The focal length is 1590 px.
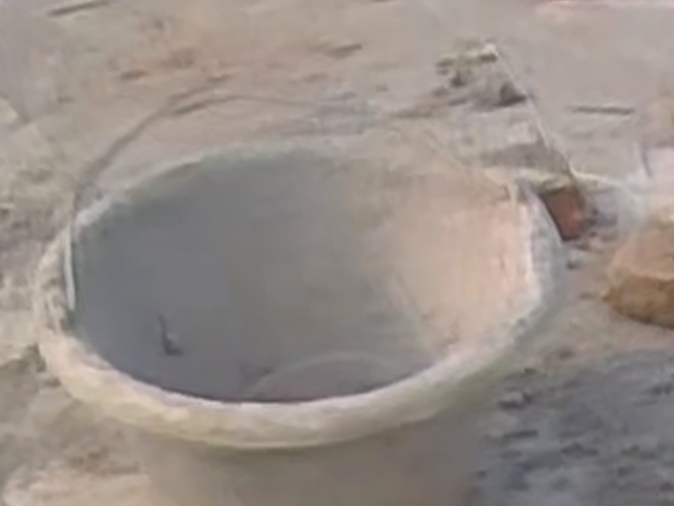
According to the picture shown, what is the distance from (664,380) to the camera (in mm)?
956

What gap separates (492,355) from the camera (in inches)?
27.82

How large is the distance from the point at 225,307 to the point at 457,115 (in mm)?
493

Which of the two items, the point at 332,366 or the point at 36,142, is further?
the point at 36,142

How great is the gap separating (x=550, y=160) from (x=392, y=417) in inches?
19.21

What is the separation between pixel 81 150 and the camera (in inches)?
53.13

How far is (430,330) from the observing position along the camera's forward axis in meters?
0.91

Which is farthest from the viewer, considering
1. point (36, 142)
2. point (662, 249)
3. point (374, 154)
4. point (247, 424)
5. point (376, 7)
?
point (376, 7)

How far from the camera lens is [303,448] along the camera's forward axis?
69.0cm

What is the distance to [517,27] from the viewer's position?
1506 mm

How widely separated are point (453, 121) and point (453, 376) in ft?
2.15

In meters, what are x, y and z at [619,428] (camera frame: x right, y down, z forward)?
(0.164, 0.102, 0.917)

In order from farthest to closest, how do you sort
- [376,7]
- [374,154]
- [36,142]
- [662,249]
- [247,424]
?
[376,7] > [36,142] > [662,249] > [374,154] > [247,424]

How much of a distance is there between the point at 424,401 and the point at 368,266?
21.9 cm

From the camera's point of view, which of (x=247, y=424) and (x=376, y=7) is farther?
(x=376, y=7)

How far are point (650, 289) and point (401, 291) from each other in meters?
0.19

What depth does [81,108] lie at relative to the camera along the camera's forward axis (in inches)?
57.15

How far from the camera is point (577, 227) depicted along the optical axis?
111.2 cm

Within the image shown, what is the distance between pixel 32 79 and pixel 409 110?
1.280 ft

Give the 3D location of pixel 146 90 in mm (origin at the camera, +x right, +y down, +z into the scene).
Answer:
(-177, -152, 1504)

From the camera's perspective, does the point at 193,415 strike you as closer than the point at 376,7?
Yes

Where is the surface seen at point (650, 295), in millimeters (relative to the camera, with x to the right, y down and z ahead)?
(198, 27, 995)

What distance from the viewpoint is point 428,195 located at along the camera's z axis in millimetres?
878
